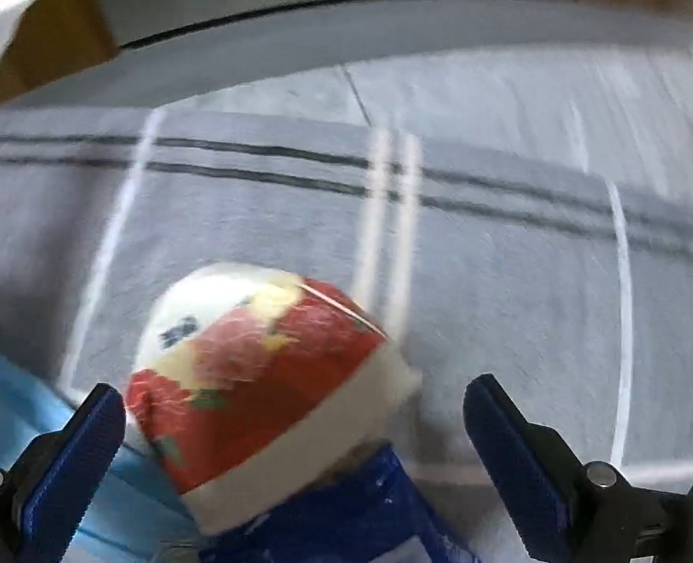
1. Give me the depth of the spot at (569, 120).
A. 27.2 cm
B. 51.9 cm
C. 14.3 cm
B
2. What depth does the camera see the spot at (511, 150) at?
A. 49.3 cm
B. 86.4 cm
A
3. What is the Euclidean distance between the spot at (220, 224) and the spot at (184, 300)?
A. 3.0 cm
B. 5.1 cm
B
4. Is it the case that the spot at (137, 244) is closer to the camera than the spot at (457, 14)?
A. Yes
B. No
A
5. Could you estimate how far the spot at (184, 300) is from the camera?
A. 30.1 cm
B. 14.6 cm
B
